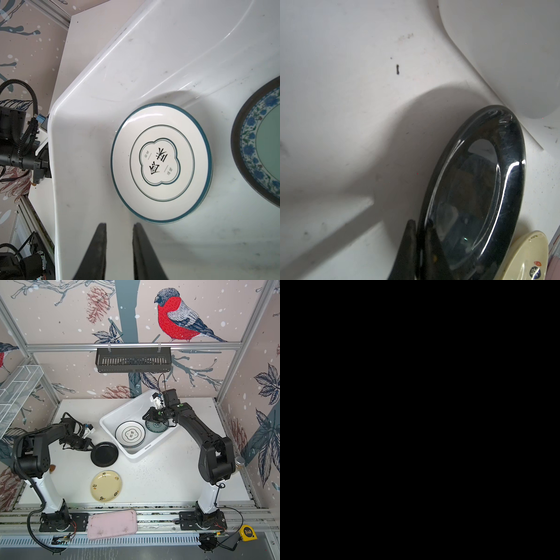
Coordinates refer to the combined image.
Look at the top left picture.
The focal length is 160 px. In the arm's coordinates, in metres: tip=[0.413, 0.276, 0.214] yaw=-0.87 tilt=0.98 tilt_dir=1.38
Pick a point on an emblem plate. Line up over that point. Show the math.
Emblem plate: pixel (161, 163)
Going straight down, the gripper lands at: (200, 202)
Error right in the picture ~ -0.057 m
Error up in the picture ~ 0.052 m
Picture right, in the arm's axes = (cos(yaw), sin(yaw)) = (cos(-0.87), sin(-0.87)) = (0.645, -0.764)
Picture up, in the arm's axes = (-sin(yaw), cos(yaw)) = (0.764, 0.645)
Move = error right * picture right + error up * picture up = -0.057 * (0.645, -0.764) + 0.052 * (0.764, 0.645) = (0.003, 0.077) m
New position = tip + move = (0.413, 0.276) + (0.003, 0.077) = (0.416, 0.353) m
Distance to move = sqrt(0.003**2 + 0.077**2) = 0.077 m
Lined up already (within 0.02 m)? 0.077 >= 0.02, so no
